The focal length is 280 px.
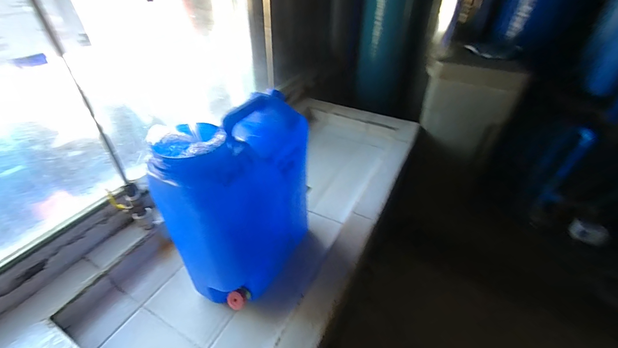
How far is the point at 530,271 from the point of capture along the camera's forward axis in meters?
1.256

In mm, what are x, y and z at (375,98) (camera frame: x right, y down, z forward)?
(364, -413, 1521)

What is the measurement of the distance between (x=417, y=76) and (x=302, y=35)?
674 mm

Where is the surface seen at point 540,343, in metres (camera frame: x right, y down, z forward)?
(1.094, 0.799, 1.313)

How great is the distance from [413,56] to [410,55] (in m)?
0.014

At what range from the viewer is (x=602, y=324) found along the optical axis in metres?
1.146

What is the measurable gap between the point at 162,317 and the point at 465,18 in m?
1.476

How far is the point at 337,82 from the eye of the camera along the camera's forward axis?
1651 millimetres

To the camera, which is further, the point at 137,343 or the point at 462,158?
the point at 462,158

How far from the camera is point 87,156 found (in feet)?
2.089

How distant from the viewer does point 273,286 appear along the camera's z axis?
0.654 meters

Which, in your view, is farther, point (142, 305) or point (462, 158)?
point (462, 158)

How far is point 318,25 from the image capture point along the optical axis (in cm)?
150.2

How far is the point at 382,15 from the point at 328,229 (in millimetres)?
1012

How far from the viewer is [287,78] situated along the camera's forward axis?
1.287 metres

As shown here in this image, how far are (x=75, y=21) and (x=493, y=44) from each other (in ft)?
4.249

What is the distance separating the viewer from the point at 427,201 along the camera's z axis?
145.2 cm

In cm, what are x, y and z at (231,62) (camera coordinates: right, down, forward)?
(-56.1, -80.7, 201.1)

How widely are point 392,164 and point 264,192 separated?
0.549 metres

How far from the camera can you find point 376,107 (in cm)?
154.5

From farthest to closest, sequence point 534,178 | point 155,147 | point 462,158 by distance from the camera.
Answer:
point 462,158
point 534,178
point 155,147

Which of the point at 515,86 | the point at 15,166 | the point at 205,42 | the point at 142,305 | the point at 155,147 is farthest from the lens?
the point at 205,42

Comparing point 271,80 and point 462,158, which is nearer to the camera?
point 271,80
